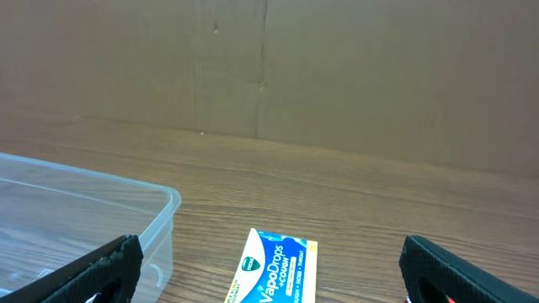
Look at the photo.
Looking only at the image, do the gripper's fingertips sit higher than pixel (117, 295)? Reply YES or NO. YES.
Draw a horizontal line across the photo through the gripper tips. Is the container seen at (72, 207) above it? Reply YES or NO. YES.
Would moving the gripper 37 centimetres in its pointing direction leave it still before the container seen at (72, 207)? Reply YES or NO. NO.
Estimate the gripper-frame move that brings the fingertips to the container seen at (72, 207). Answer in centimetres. Left by 22.7 centimetres, down by 11.9 centimetres, forward by 18.4 centimetres.
